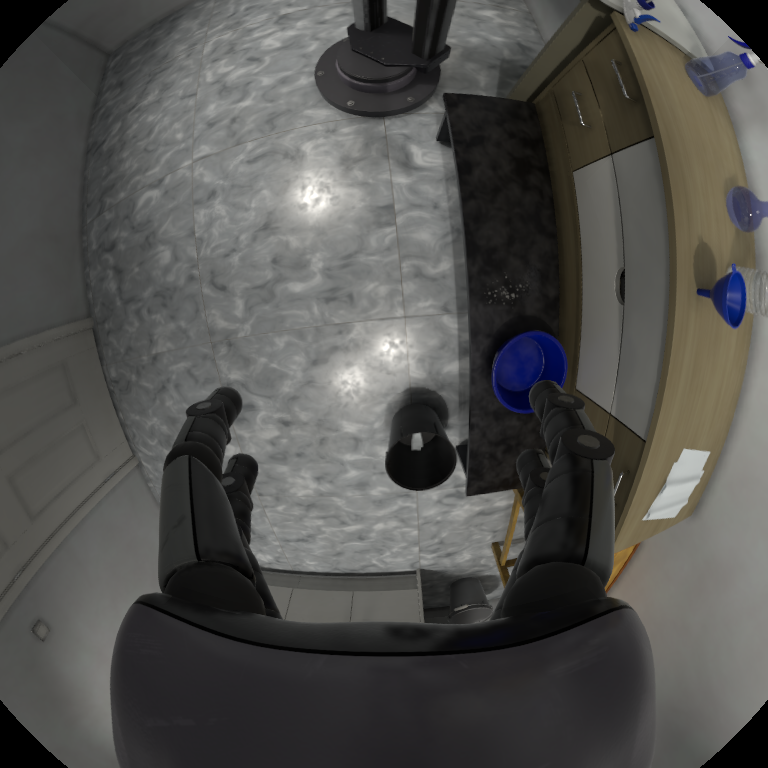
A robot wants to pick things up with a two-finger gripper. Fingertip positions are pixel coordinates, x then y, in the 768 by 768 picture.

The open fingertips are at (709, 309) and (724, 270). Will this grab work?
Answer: Yes

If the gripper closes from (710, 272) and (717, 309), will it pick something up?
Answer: No

